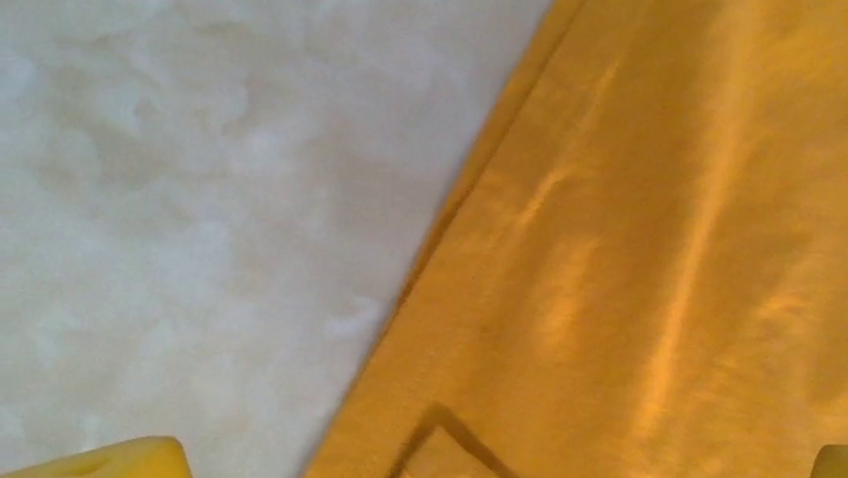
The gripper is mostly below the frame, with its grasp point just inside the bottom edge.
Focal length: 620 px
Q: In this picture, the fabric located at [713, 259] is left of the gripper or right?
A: Confirmed: right.
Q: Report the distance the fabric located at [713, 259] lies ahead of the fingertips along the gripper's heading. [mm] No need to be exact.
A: I'd say 129mm.
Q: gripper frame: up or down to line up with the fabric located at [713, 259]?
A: Go down.
